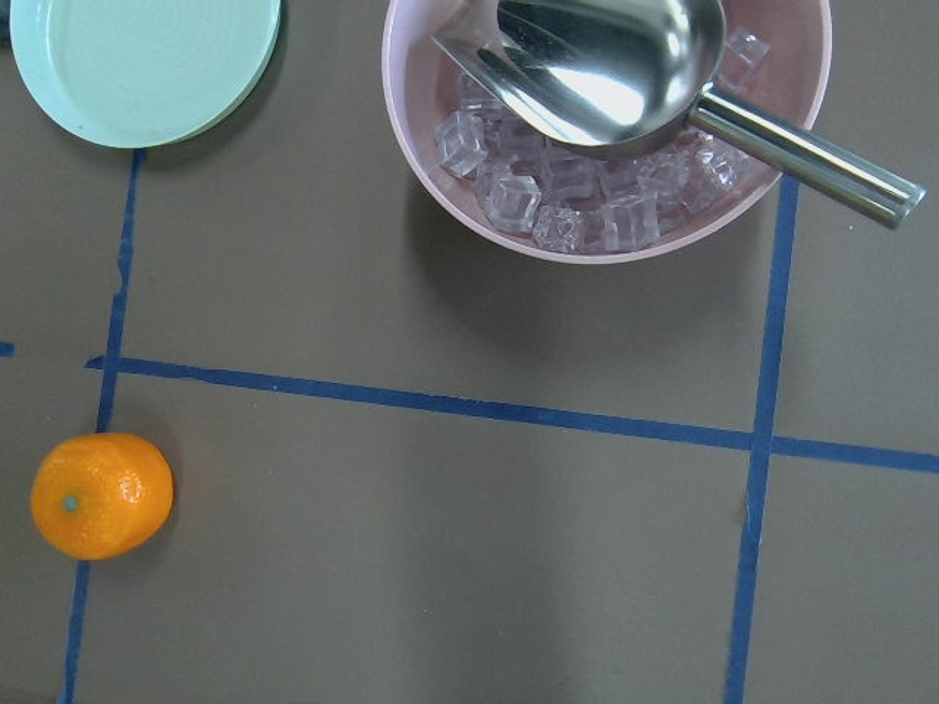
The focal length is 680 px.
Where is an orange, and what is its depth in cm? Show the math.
Position in the image: (103, 487)
Endpoints: (101, 434), (101, 558)
Apparent span = 558 - 434 = 124 px
Real span: about 7.0 cm
Distance = focal length * real span / apparent span = 680 * 7.0 / 124 = 38.4 cm
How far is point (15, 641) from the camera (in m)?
0.441
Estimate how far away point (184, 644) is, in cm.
42.4
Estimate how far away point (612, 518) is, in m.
0.390
